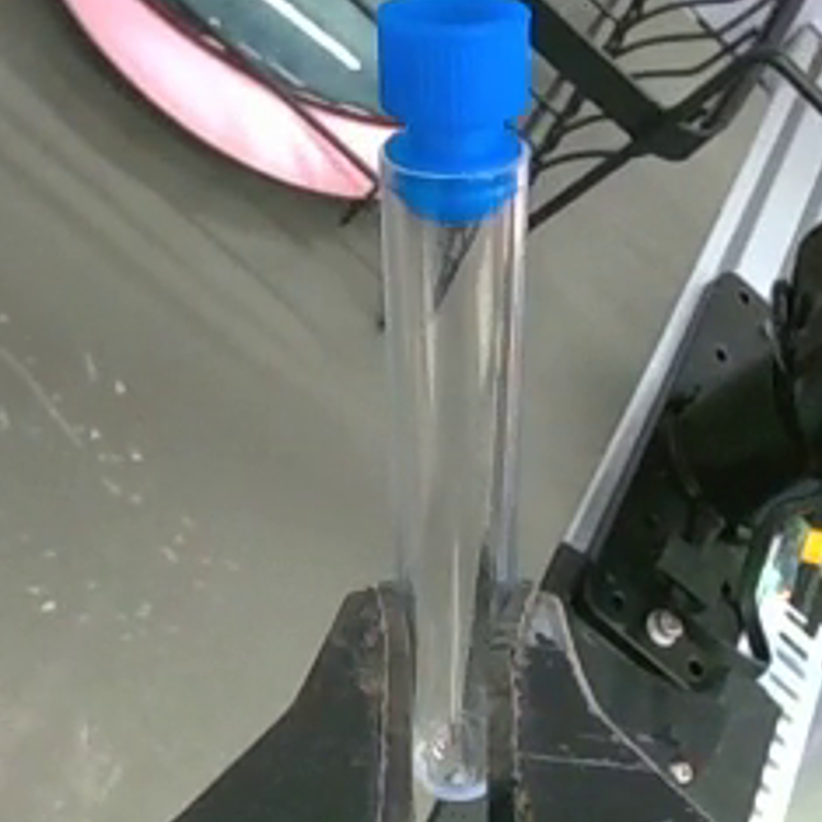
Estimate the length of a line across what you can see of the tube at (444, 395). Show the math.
Actual size ≈ 1.2 cm
Opposite edges: (393, 395), (515, 395)
Size in pixels = 515 - 393 = 122 px
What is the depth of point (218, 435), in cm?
43.9
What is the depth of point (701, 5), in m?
0.677
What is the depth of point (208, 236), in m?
0.465
